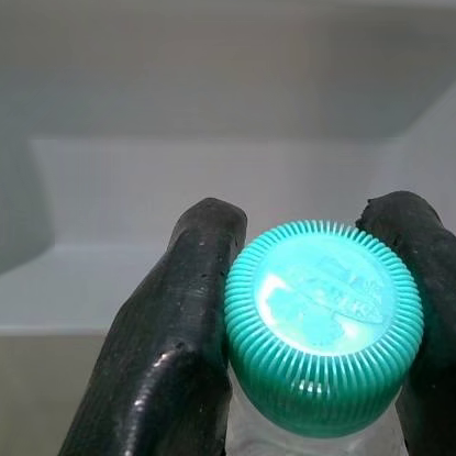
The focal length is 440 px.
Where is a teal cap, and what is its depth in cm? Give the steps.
Position in the image: (323, 307)
Edge pixels: (226, 329), (422, 329)
Span in the image = 422 - 226 = 196 px
Real span ≈ 2.9 cm
Distance = focal length × real span / span in the image = 440 × 2.9 / 196 = 6.5 cm
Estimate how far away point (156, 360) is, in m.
0.06
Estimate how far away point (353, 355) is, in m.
0.06
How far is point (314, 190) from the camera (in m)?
0.28
